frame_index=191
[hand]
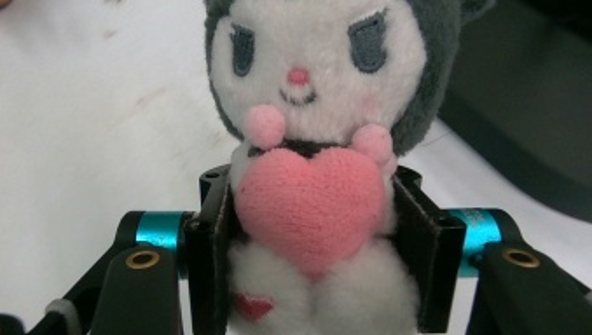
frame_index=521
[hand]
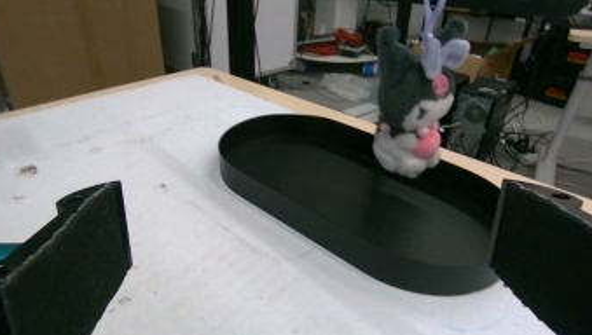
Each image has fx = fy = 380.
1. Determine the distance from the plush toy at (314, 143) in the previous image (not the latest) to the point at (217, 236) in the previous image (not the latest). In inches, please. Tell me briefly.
About 1.2 inches, straight-line.
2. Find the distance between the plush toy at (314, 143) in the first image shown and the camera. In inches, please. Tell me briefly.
The camera is 3.4 inches from the plush toy at (314, 143) in the first image shown.
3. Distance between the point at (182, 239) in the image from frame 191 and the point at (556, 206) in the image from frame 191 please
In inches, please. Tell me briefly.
Looks like 8.9 inches.
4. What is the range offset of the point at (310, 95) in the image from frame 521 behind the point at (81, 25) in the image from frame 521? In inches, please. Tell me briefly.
Roughly 27.4 inches.
